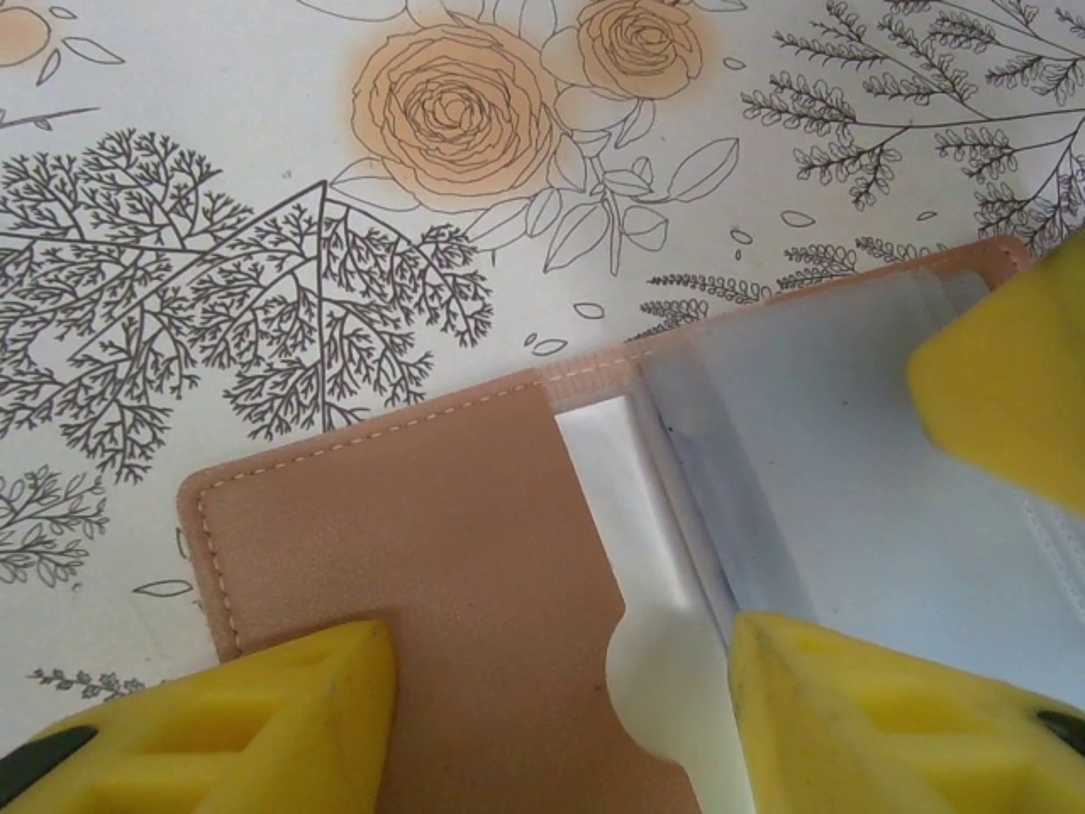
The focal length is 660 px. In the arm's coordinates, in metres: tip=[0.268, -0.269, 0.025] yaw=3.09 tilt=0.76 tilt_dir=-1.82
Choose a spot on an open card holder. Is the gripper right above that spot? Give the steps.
Open card holder: pixel (458, 560)
Where the gripper would land: (549, 646)
Error right in the image ≈ -0.015 m
Error up in the image ≈ 0.013 m
Image right, in the arm's axes = (cos(yaw), sin(yaw)) = (cos(3.09), sin(3.09)) = (-0.999, 0.052)
Image up, in the arm's axes = (-sin(yaw), cos(yaw)) = (-0.052, -0.999)
Move = error right * image right + error up * image up = -0.015 * (-0.999, 0.052) + 0.013 * (-0.052, -0.999) = (0.014, -0.014) m
Target = tip + move = (0.268, -0.269) + (0.014, -0.014) = (0.282, -0.283) m
Length of the move = sqrt(0.014^2 + (-0.014)^2) = 0.01980 m
Lined up (within 0.02 m)? 0.01980 < 0.02, so yes
